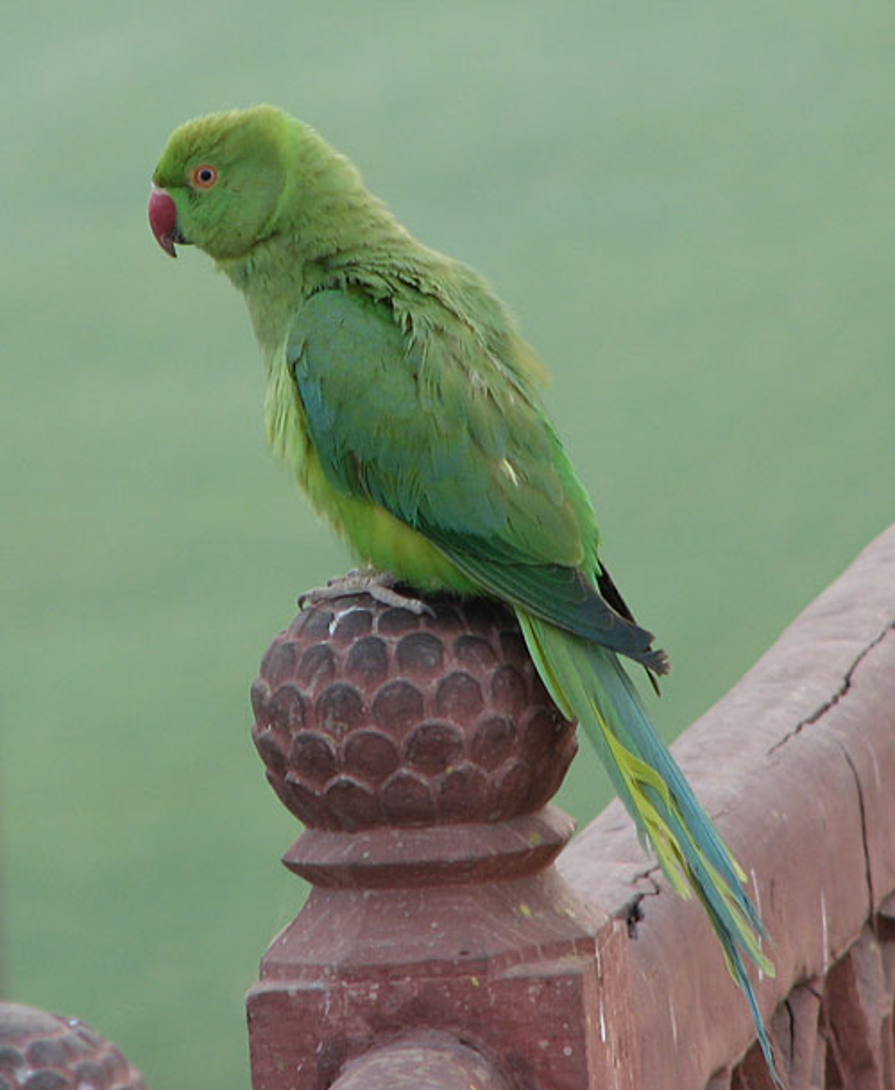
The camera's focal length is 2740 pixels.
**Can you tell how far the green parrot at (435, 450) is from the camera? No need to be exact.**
about 102 cm

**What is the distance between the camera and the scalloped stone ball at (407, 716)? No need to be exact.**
about 80 cm

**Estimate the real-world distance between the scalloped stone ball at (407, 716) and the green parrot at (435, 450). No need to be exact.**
about 24 cm

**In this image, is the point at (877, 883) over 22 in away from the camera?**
yes

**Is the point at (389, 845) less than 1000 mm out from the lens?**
yes

